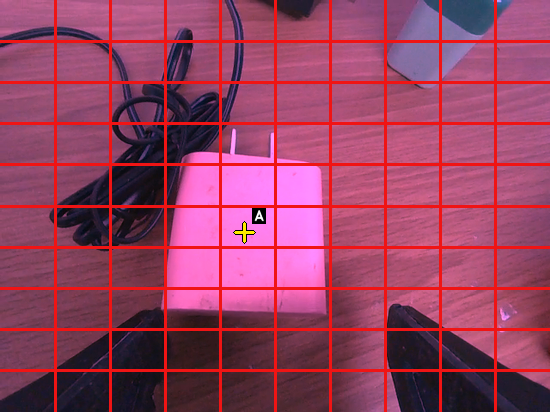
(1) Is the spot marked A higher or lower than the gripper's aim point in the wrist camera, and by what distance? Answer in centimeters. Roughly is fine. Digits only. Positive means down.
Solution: -3
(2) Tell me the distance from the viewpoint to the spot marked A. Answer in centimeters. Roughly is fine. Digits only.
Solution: 9
